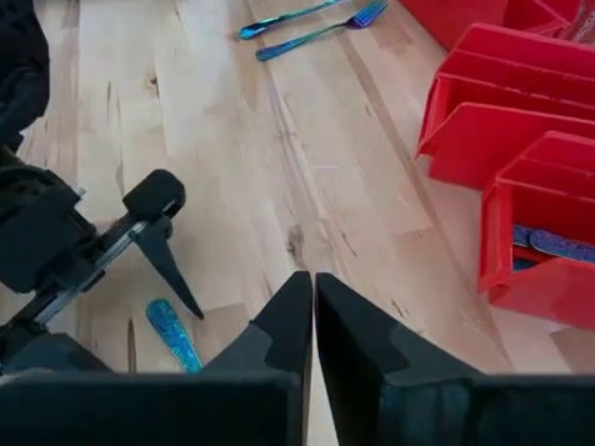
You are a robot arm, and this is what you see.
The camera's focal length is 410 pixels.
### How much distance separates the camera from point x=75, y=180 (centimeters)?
Looks like 37.4 cm.

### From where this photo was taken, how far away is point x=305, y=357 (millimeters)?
Somewhere near 66 mm.

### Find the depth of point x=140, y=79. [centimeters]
The depth is 44.6 cm.

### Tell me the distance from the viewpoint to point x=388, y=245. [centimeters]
Roughly 35.1 cm.

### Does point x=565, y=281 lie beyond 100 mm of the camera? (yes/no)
yes

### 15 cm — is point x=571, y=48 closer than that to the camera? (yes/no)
no

